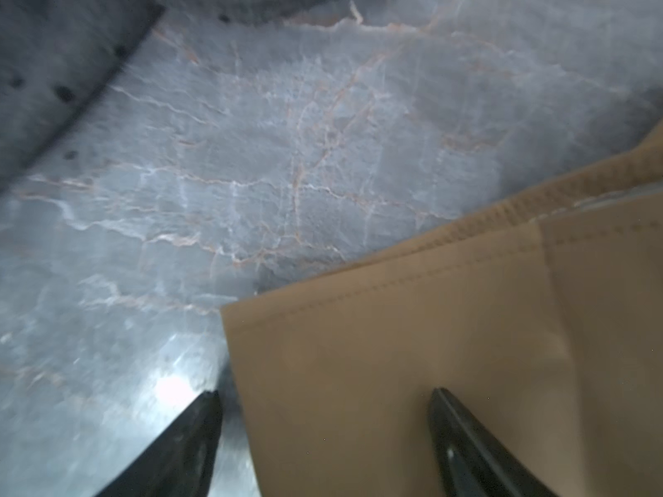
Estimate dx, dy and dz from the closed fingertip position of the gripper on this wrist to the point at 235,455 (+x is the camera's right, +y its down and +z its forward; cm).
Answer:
(-3.3, 1.9, 0.4)

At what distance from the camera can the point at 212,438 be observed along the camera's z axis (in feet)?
0.291

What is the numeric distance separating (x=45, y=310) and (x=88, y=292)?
16 mm

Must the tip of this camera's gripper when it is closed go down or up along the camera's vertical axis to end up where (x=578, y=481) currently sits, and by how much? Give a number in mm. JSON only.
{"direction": "down", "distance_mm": 20}

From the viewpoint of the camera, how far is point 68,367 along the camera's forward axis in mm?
94

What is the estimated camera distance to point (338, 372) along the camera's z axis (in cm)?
9.3

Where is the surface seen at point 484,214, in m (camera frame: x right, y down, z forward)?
(0.055, -0.011, 0.102)

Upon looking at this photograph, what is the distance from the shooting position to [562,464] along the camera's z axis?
3.65 inches

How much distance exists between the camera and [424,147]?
10.5cm

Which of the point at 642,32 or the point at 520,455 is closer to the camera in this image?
the point at 520,455

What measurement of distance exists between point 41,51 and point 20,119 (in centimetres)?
2.2

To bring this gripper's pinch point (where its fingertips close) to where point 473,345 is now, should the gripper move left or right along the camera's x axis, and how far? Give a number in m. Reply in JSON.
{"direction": "right", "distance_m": 0.050}

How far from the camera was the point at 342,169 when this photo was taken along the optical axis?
10.3 cm

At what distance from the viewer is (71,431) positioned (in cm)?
9.4

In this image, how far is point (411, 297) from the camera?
0.098m

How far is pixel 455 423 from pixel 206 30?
14.4 centimetres

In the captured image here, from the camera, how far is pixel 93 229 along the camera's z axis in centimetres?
9.5

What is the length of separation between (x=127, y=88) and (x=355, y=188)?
0.285ft

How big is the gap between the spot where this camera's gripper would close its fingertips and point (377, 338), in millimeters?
28

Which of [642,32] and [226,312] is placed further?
[642,32]

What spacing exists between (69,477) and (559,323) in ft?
0.580

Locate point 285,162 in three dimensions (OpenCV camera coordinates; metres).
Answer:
(-0.017, -0.029, 0.101)

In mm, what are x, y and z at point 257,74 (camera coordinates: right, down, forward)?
(-27, -59, 100)
